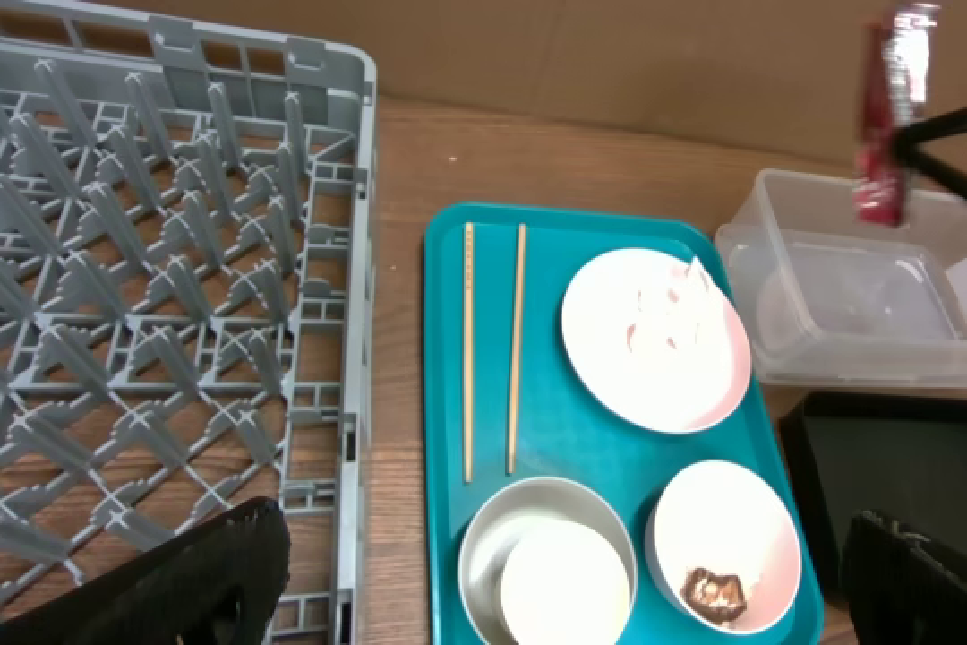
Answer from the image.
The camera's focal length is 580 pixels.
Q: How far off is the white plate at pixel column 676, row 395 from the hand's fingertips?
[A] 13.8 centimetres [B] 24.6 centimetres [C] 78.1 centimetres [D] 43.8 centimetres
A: [D] 43.8 centimetres
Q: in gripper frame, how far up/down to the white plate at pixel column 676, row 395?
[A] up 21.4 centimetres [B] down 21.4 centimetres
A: [B] down 21.4 centimetres
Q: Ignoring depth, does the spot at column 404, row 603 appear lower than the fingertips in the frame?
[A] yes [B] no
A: [A] yes
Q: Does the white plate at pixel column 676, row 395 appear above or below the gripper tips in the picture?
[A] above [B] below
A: [A] above
